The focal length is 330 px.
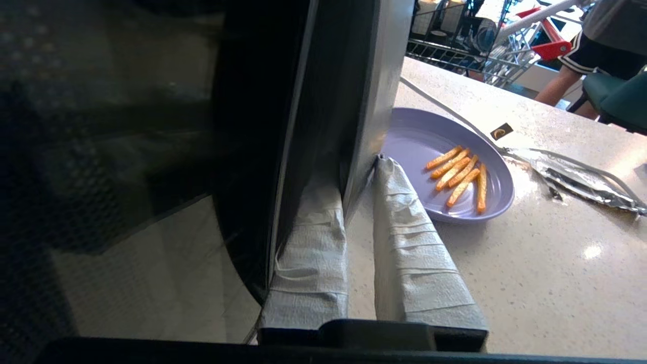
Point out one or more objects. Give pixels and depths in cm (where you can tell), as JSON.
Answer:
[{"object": "white cable", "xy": [456, 115]}, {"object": "foil wrapper", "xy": [581, 177], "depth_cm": 46.3}, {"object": "door", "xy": [328, 101]}]

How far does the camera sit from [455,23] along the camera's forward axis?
3.389ft

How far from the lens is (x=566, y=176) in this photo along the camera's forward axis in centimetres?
46.1

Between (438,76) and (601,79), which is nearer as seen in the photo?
(438,76)

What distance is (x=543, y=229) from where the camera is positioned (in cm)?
38.0

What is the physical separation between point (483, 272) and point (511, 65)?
954 millimetres

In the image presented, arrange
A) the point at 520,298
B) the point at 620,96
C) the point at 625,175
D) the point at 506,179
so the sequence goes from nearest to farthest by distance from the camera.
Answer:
the point at 520,298
the point at 506,179
the point at 625,175
the point at 620,96

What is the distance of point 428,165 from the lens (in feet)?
1.35

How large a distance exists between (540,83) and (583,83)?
585mm

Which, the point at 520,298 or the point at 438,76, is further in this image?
the point at 438,76

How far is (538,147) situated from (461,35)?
26.84 inches

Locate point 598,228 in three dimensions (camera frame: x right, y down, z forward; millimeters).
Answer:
(340, 55, 398)

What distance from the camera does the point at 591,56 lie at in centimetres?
212.7

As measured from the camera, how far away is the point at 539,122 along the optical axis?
22.45 inches

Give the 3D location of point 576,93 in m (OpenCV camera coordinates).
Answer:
(1.737, -0.622, 2.215)

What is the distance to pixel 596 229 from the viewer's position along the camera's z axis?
396 millimetres

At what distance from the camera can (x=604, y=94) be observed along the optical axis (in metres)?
1.80

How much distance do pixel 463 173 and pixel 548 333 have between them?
0.634 ft
